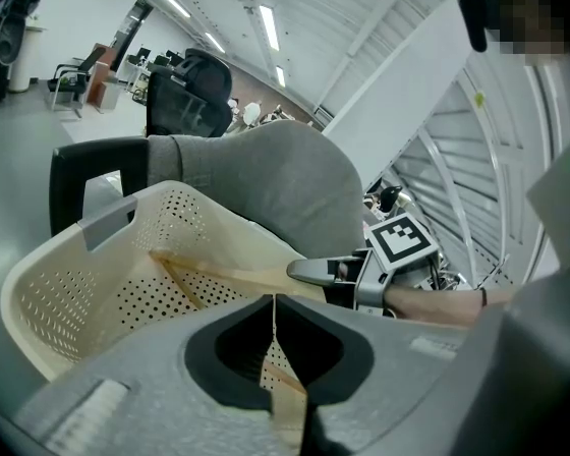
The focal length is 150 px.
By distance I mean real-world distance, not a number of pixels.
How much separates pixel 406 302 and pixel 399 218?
0.100 m

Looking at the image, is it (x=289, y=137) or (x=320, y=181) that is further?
(x=320, y=181)

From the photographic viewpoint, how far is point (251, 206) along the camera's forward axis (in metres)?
0.349

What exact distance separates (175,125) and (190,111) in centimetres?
13.0

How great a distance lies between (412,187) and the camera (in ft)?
3.416

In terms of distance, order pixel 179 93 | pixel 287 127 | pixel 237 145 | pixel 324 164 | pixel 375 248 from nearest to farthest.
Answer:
pixel 375 248 → pixel 237 145 → pixel 287 127 → pixel 324 164 → pixel 179 93

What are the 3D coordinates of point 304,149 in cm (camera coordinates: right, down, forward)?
(4.8, -18.3, 33.0)

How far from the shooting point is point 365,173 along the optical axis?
45.8 centimetres

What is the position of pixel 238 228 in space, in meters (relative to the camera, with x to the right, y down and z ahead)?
(-0.075, 0.001, 0.241)

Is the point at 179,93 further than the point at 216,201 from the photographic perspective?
Yes

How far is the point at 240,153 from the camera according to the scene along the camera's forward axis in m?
0.268

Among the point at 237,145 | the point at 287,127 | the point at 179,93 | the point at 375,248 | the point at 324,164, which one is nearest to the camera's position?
the point at 375,248

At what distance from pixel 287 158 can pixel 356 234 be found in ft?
0.781

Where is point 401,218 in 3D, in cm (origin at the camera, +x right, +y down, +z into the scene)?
(14.6, -1.1, 16.7)

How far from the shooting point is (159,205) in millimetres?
173

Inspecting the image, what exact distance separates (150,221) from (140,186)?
0.051 metres

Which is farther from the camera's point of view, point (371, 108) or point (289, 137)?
point (371, 108)

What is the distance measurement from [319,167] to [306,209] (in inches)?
4.17

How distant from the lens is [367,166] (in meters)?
0.447

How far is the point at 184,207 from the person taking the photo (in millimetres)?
210

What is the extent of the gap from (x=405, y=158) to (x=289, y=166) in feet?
3.018

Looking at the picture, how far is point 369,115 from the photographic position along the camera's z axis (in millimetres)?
370

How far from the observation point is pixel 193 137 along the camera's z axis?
191mm
